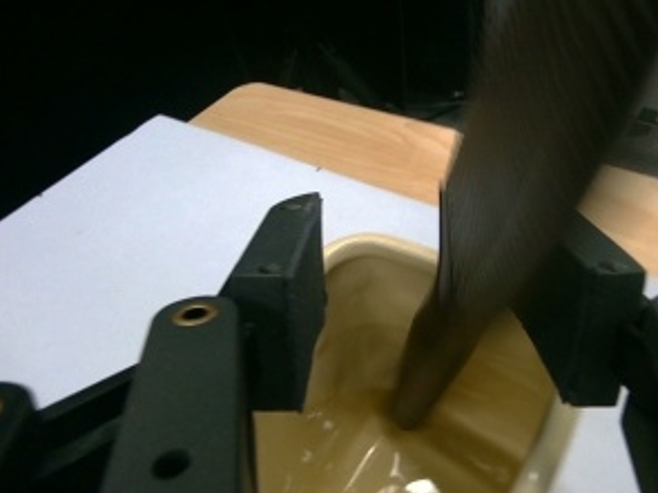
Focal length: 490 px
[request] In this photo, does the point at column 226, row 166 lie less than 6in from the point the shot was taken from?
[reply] no
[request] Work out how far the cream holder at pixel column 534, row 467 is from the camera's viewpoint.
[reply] I'd estimate 3.6in.
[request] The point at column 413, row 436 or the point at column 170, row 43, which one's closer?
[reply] Should be the point at column 413, row 436.
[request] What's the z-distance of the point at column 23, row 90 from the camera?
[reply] It's roughly 34.5in from the lens.
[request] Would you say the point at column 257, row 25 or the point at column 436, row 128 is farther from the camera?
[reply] That would be the point at column 257, row 25.
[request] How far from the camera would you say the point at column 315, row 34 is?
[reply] 52.2in from the camera.
